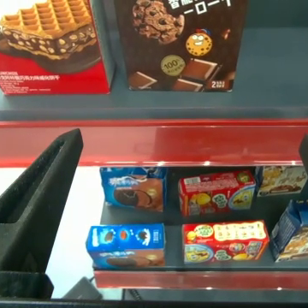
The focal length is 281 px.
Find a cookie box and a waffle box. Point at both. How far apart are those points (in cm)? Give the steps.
Cookie box: pixel (177, 43), depth: about 20.4 cm
Waffle box: pixel (35, 43), depth: about 20.5 cm
Gap across the image: about 10.5 cm
Depth gap = 20.5 - 20.4 = 0.1 cm
Distance = sqrt(gap across the image^2 + depth gap^2) = sqrt(10.5^2 + 0.1^2) = 10.5 cm
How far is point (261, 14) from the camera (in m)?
0.305
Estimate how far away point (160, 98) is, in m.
0.231
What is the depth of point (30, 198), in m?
0.089
